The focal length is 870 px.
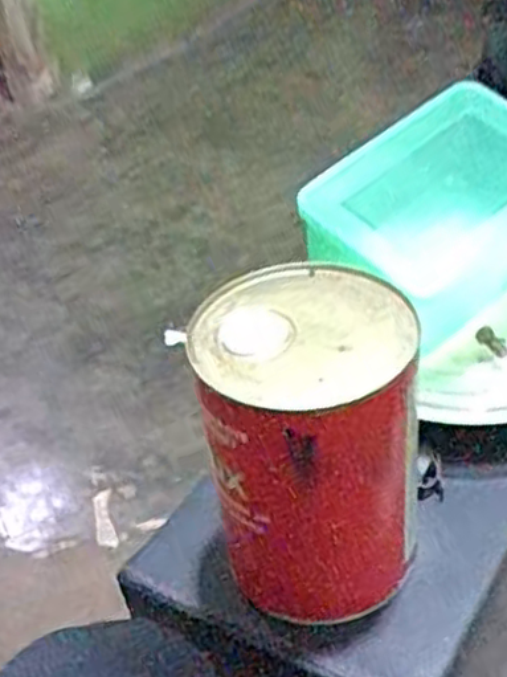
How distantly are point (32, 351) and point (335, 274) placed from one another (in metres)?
0.966

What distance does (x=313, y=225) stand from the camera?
53.8 cm

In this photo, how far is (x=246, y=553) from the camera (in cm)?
40.5

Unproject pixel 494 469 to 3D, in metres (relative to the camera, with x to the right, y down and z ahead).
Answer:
(0.138, 0.075, 0.488)

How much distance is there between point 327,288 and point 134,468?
2.423 feet

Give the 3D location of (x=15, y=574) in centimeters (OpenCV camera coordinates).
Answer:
(-27.3, 27.0, 99.5)

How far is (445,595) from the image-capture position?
0.430 metres

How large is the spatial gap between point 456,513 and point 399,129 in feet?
0.761

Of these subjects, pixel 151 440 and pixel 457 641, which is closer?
pixel 457 641

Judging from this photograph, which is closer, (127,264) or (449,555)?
(449,555)

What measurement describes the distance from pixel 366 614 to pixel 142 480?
2.200ft

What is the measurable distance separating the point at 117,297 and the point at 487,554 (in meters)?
1.159

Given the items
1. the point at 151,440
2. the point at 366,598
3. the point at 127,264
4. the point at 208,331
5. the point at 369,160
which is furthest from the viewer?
the point at 127,264

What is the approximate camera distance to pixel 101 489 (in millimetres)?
1072

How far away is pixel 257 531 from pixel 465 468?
0.151m

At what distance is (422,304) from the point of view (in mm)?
506

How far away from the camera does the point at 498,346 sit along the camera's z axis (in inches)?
20.99

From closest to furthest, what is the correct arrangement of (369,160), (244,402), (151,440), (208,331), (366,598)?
1. (244,402)
2. (208,331)
3. (366,598)
4. (369,160)
5. (151,440)

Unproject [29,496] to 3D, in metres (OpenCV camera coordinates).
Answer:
(-0.276, 0.195, 1.082)

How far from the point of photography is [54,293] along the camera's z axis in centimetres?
150.8

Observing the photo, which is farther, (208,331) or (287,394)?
(208,331)

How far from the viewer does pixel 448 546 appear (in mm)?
452

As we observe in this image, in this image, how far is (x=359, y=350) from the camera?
0.362 m
